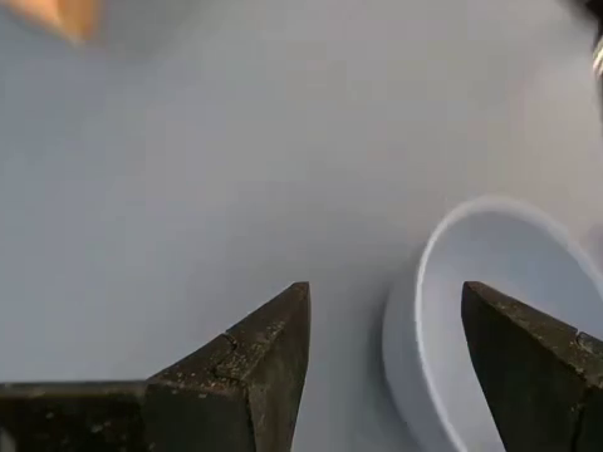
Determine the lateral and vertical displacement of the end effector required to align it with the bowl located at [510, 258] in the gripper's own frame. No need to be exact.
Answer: 9 centimeters to the right; 5 centimeters down
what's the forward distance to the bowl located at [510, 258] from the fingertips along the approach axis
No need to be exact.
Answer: 15 centimeters
